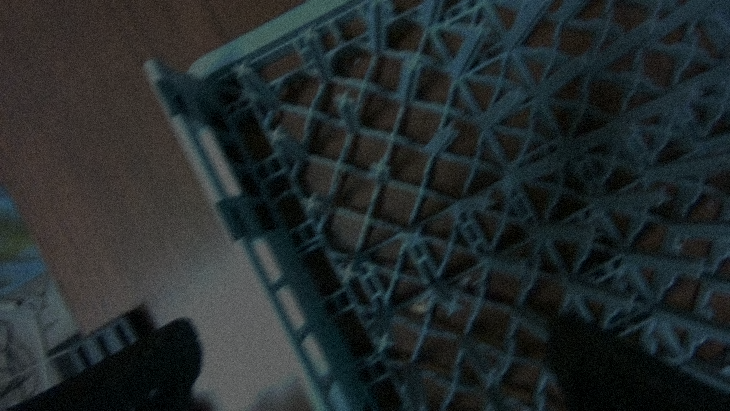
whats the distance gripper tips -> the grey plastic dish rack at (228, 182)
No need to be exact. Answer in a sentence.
Distance from the claw tips to the grey plastic dish rack at (228, 182) is estimated at 20 cm.

